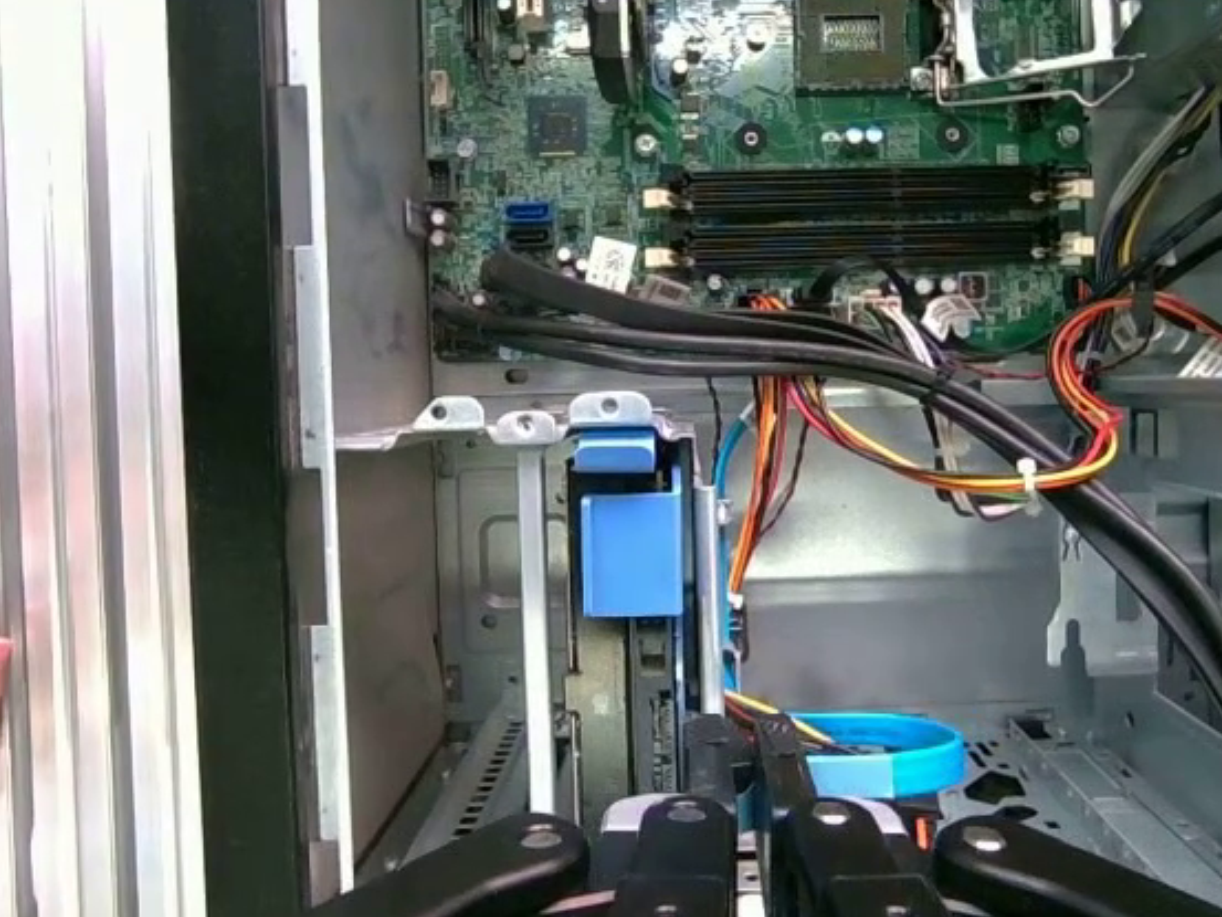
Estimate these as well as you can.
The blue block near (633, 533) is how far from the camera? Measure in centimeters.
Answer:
about 18.5 centimetres
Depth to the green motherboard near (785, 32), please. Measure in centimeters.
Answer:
about 32.2 centimetres
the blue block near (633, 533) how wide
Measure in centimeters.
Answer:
about 2.1 centimetres
